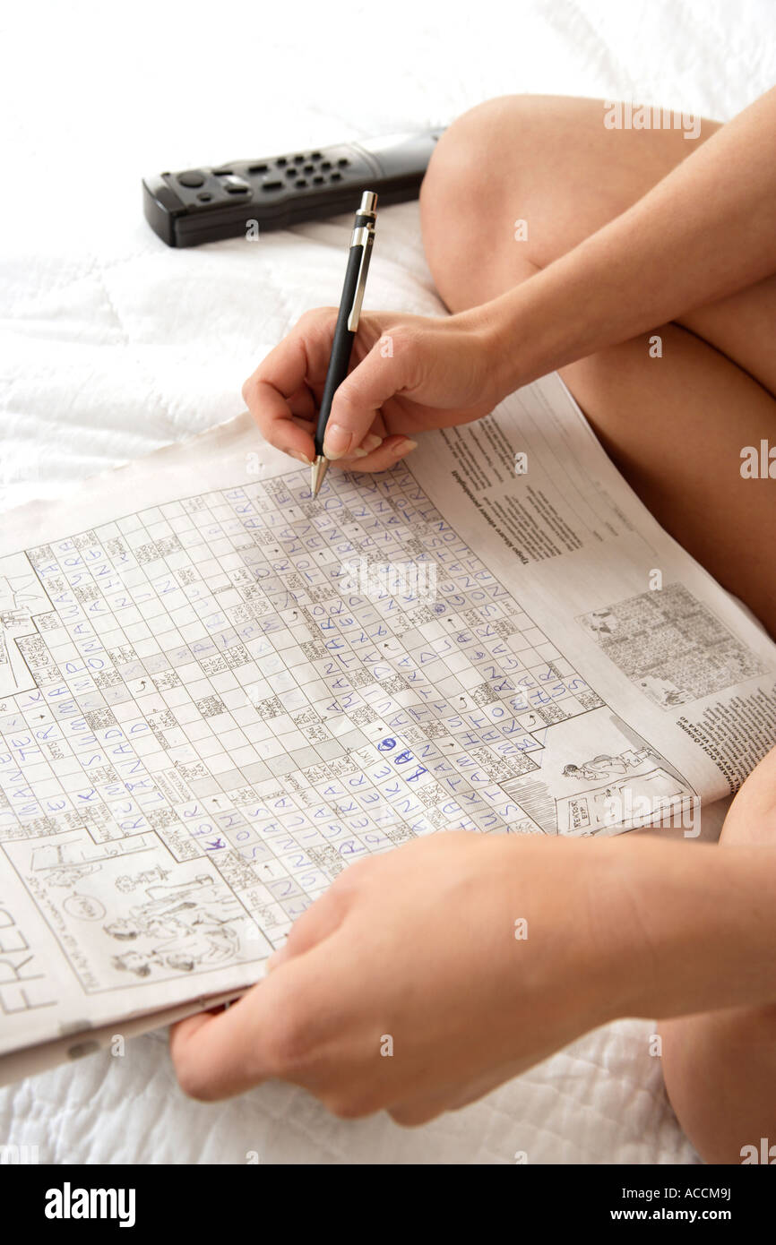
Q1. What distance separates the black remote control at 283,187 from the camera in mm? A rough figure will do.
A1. 865

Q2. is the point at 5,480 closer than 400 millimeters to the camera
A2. Nope

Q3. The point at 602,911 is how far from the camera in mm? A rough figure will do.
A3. 506

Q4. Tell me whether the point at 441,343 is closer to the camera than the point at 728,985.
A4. Nope

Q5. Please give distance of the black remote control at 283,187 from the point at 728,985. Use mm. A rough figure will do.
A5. 534

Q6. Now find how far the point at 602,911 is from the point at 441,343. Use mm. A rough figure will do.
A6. 298

